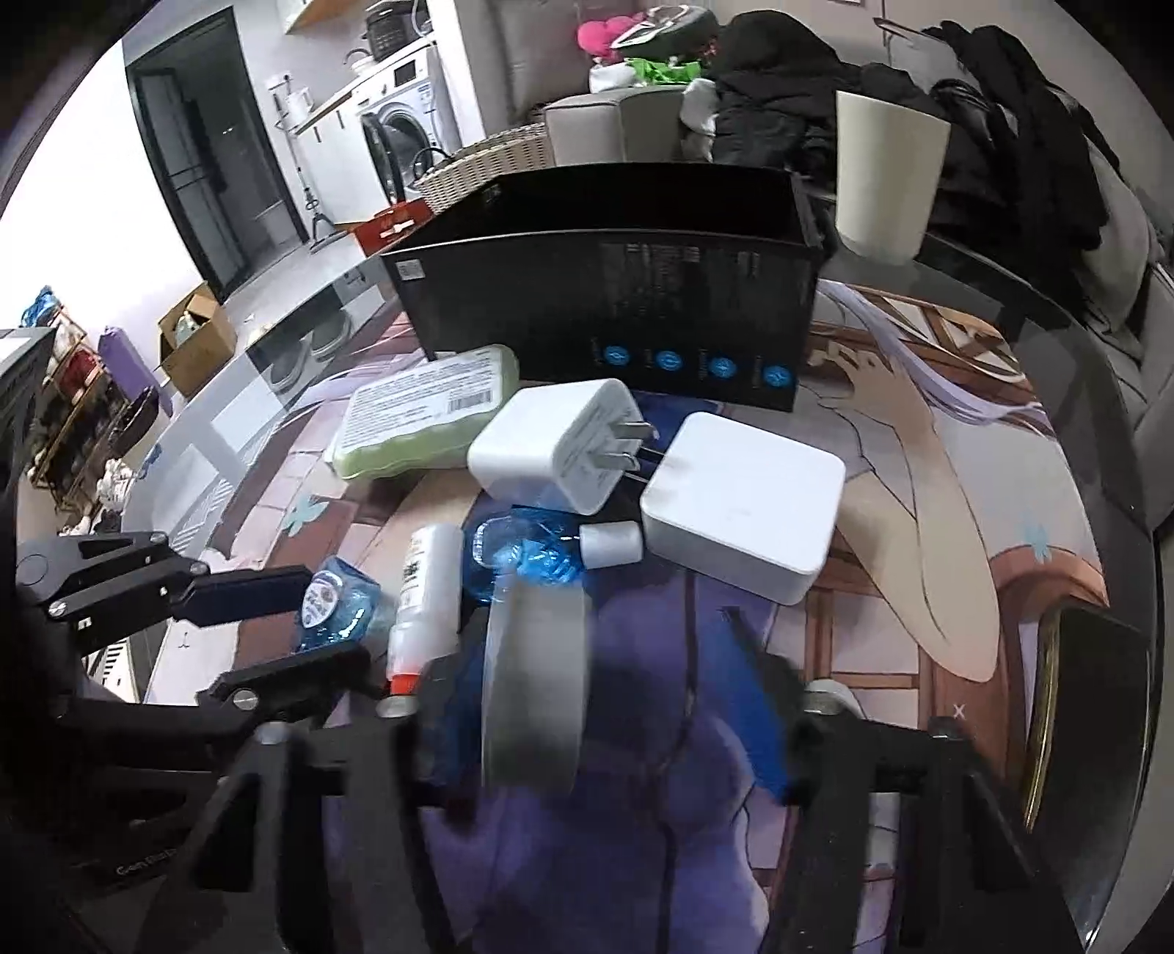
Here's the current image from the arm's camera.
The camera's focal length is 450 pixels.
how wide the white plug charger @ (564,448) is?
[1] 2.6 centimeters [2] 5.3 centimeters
[2] 5.3 centimeters
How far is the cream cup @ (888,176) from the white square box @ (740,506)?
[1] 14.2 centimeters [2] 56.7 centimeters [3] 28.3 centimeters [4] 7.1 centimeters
[3] 28.3 centimeters
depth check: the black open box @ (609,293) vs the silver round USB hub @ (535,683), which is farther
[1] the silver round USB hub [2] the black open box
[2] the black open box
